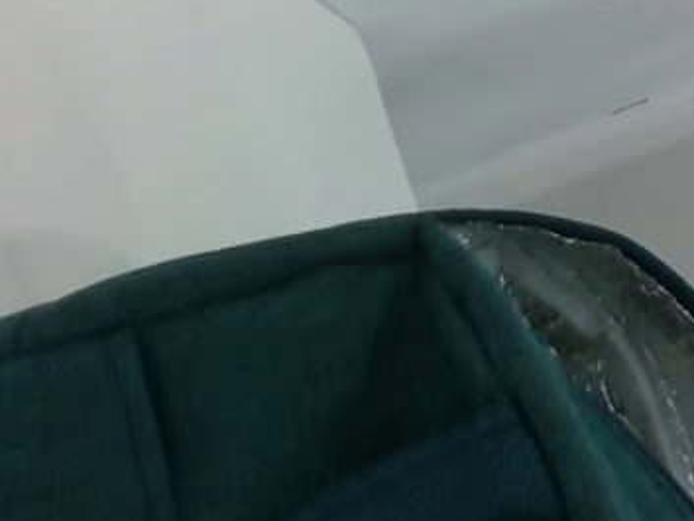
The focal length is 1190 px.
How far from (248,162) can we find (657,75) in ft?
2.328

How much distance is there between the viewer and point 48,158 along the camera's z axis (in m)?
0.424

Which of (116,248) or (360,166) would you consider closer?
(116,248)

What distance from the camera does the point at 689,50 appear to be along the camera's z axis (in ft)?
3.743

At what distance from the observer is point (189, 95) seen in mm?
554

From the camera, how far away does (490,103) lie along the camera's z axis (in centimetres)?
112.2

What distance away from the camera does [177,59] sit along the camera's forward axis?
554 millimetres

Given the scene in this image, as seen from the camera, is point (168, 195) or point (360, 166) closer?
point (168, 195)

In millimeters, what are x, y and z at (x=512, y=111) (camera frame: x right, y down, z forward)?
(160, -145, 1172)

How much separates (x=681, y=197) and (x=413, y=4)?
782mm

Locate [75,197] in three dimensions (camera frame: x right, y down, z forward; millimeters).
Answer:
(-98, -23, 434)

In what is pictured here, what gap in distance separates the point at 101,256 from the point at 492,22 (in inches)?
21.51

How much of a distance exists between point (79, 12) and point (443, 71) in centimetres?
55.7

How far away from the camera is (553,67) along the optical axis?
42.17 inches

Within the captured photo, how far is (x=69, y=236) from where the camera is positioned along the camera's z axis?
0.422 metres

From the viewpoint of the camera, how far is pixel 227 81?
60.3 cm

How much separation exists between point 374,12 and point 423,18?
0.049m

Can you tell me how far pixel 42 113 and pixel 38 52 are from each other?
0.083 feet

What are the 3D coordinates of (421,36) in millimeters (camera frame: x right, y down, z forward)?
(55, -167, 902)

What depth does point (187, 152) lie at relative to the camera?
0.534 metres
